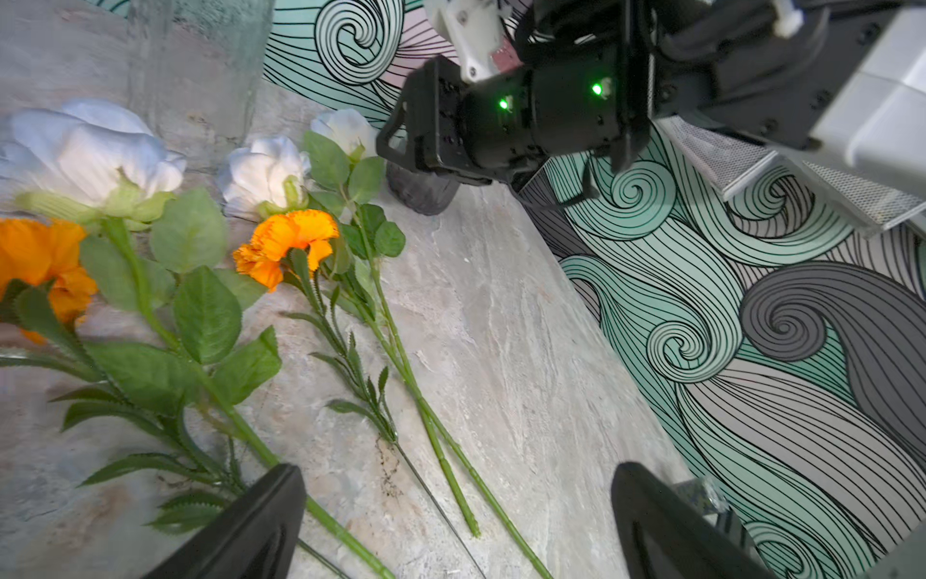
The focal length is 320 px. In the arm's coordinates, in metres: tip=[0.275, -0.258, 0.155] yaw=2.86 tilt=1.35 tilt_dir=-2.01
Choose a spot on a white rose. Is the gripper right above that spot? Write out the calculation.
White rose: pixel (85, 163)
Spot straight below the gripper: (295, 571)
Offset right in the image: about -0.180 m
Offset up in the image: about 0.134 m
Image right, in the arm's axes = (cos(yaw), sin(yaw)) = (cos(2.86), sin(2.86)) = (-0.961, 0.278)
Image up, in the arm's axes = (-sin(yaw), cos(yaw)) = (-0.278, -0.961)
Move = offset right * image right + offset up * image up = -0.180 * (-0.961, 0.278) + 0.134 * (-0.278, -0.961) = (0.136, -0.179) m
Target = tip + move = (0.275, -0.258) + (0.136, -0.179) = (0.411, -0.437) m
Length of the move = sqrt(0.136^2 + (-0.179)^2) = 0.225 m
Lined up (within 0.02 m)? 0.225 >= 0.02, so no
